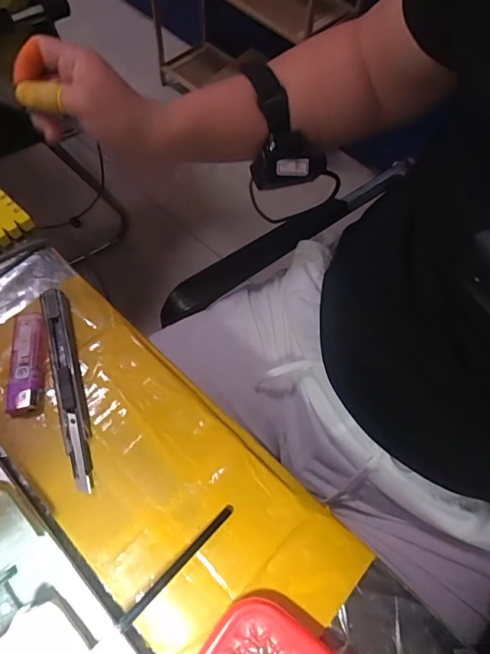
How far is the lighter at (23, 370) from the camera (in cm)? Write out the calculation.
Opposite edges: (32, 312), (22, 416)
Real span across the view ≈ 7.8 cm
Apparent span = √((32 − 22)² + (416 − 312)²) = 104 px
Focal length ≈ 440 px
Distance = focal length × real span / apparent span = 440 × 7.8 / 104 = 33.0 cm
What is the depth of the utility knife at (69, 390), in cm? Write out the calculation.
Opposite edges: (52, 289), (87, 493)
Real span across the view ≈ 15.4 cm
Apparent span = √((87 − 52)² + (493 − 289)²) = 207 px
Distance = focal length × real span / apparent span = 440 × 15.4 / 207 = 32.7 cm
